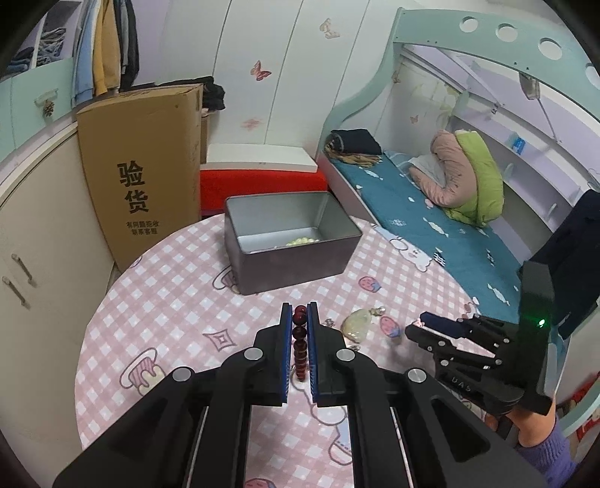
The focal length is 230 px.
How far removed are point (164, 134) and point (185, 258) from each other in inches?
22.41

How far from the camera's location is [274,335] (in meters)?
0.090

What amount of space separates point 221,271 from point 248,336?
0.294 feet

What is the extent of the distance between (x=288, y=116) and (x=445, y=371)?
5.040ft

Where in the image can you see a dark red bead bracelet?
(300,345)

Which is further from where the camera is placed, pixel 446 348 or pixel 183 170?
pixel 183 170

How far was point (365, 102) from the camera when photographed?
4.322 feet

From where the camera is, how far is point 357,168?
1.351 metres

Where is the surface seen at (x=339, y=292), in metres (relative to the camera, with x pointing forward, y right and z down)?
(0.283, 0.048, 0.051)

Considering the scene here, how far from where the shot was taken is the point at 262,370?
7.2 centimetres

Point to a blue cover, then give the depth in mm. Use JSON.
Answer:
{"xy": [431, 217], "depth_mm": 1143}

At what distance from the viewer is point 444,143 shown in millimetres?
1214

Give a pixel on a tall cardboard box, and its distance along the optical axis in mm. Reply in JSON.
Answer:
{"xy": [146, 165], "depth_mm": 626}

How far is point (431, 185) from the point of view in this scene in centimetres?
130.0

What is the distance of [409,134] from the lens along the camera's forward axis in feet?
5.203

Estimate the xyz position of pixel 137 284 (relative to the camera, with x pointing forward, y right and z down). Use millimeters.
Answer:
(220, -192, 39)

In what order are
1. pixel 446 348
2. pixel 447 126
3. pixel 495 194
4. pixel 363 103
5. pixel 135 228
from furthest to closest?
pixel 447 126
pixel 363 103
pixel 495 194
pixel 135 228
pixel 446 348

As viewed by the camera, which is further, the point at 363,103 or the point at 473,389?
the point at 363,103

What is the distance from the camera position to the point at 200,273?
255 mm

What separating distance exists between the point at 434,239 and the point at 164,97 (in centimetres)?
122.7

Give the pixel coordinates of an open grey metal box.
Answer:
(293, 244)
